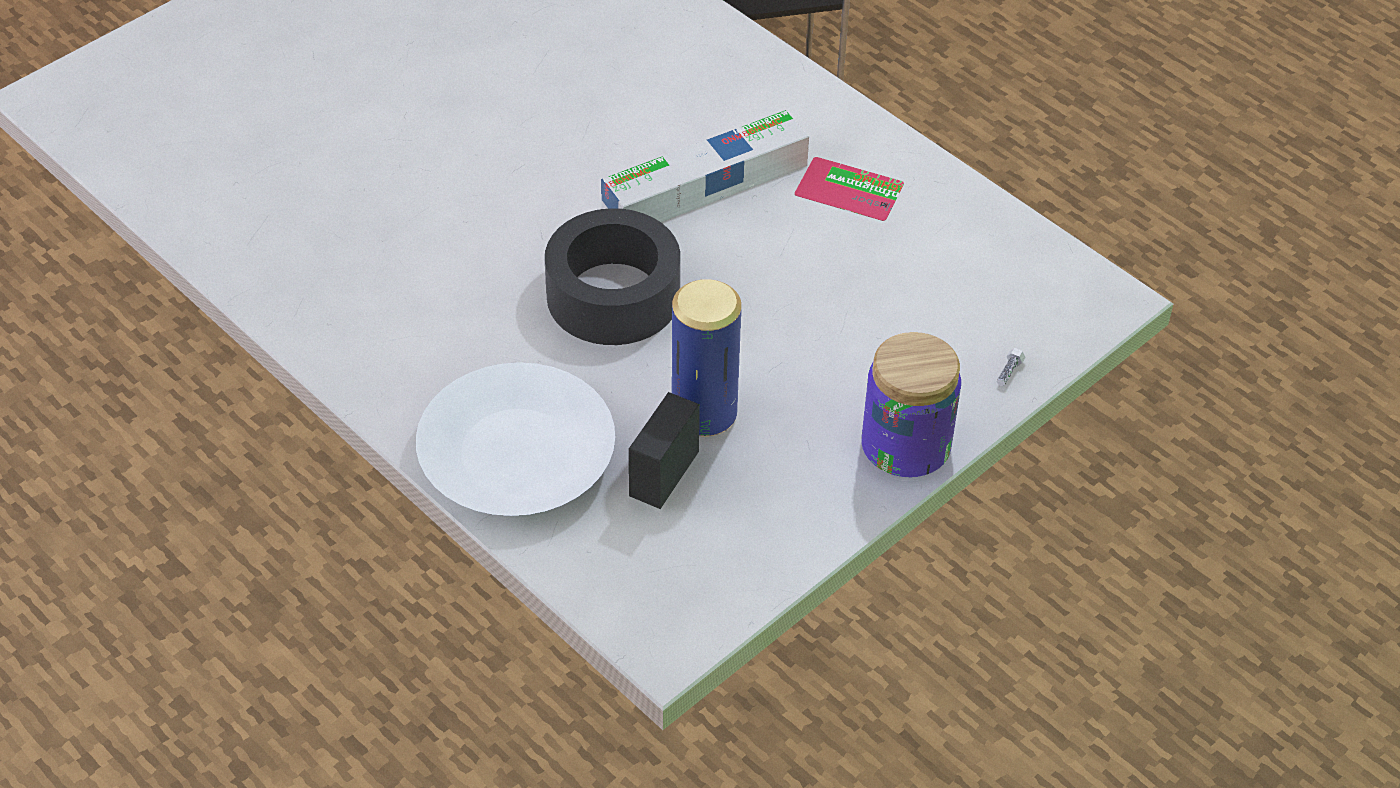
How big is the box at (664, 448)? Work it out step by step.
Actual size ≈ 8.8 cm
Opposite edges: (632, 497), (694, 403)
Size in the image = √((694 - 632)² + (497 - 403)²) = 113 px
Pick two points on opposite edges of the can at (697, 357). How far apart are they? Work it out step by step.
Actual size ≈ 5.2 cm
Opposite edges: (672, 357), (739, 357)
Size in the image = 739 - 672 = 67 px
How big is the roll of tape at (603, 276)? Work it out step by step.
Actual size ≈ 11.0 cm
Opposite edges: (545, 276), (679, 276)
Size in the image = 679 - 545 = 134 px
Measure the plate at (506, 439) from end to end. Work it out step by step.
Actual size ≈ 15.6 cm
Opposite edges: (416, 439), (614, 439)
Size in the image = 614 - 416 = 198 px
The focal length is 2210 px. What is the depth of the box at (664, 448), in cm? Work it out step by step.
Depth = focal length × actual size / size in the image = 2210 × 8.8 / 113 = 172.1 cm
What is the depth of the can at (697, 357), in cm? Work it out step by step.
Depth = focal length × actual size / size in the image = 2210 × 5.2 / 67 = 171.5 cm
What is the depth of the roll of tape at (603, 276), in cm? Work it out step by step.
Depth = focal length × actual size / size in the image = 2210 × 11.0 / 134 = 181.4 cm
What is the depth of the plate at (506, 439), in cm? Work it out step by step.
Depth = focal length × actual size / size in the image = 2210 × 15.6 / 198 = 174.1 cm
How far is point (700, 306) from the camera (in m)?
1.69
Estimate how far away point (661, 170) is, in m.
1.93
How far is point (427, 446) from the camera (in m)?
1.74
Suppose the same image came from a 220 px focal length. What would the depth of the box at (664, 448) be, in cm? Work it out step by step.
Depth = focal length × actual size / size in the image = 220 × 8.8 / 113 = 17.1 cm
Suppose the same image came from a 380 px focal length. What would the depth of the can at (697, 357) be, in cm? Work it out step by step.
Depth = focal length × actual size / size in the image = 380 × 5.2 / 67 = 29.5 cm
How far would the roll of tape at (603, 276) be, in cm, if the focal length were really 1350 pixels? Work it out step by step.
Depth = focal length × actual size / size in the image = 1350 × 11.0 / 134 = 110.8 cm
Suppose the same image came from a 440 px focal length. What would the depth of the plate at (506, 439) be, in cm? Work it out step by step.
Depth = focal length × actual size / size in the image = 440 × 15.6 / 198 = 34.7 cm
